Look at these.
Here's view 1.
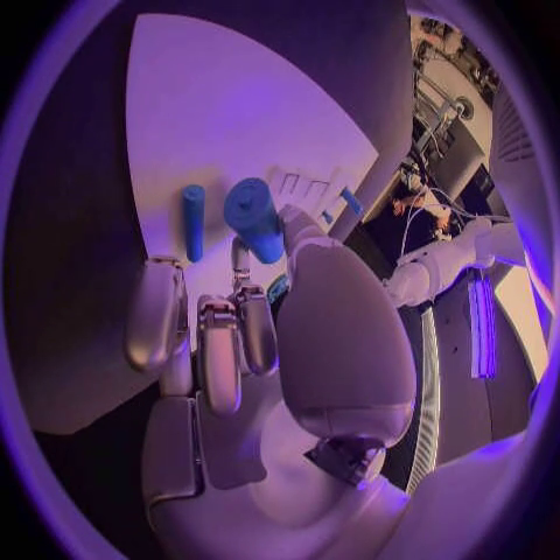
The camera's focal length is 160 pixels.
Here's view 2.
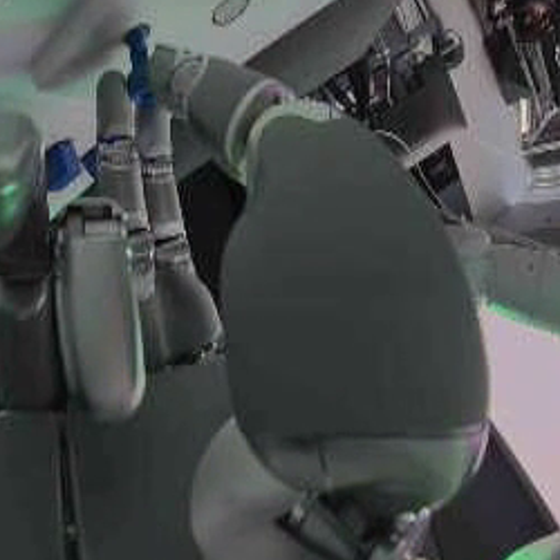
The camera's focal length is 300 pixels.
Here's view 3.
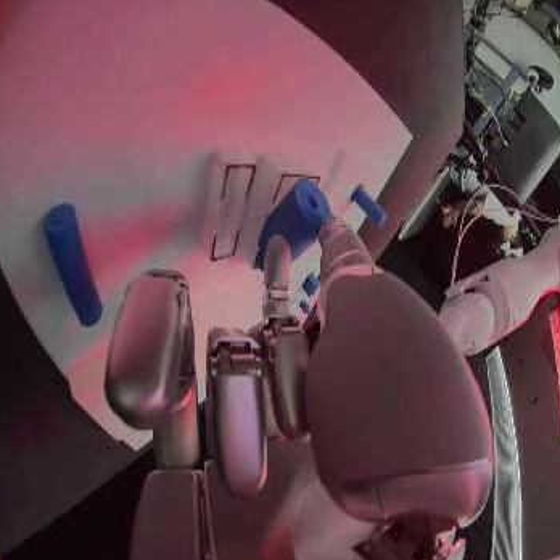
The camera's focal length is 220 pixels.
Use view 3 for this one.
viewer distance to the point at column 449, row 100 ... 24.5 centimetres.
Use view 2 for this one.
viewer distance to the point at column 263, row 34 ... 18.0 centimetres.
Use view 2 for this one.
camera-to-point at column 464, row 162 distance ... 246.9 centimetres.
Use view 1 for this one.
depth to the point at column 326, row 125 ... 11.9 centimetres.
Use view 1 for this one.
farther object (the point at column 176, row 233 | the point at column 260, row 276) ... The point at column 260, row 276.
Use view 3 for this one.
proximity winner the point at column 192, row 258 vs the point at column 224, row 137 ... The point at column 224, row 137.
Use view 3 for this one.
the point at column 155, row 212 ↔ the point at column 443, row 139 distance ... 52.6 centimetres.
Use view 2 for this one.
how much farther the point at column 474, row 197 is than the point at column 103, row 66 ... 244.1 centimetres.
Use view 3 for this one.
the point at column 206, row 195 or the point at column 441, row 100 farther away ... The point at column 441, row 100.
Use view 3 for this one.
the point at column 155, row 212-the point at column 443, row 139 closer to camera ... The point at column 155, row 212.
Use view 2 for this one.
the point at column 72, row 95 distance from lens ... 10.4 centimetres.
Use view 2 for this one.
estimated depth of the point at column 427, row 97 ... 127.3 centimetres.
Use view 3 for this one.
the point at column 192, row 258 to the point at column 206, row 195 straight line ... 3.7 centimetres.
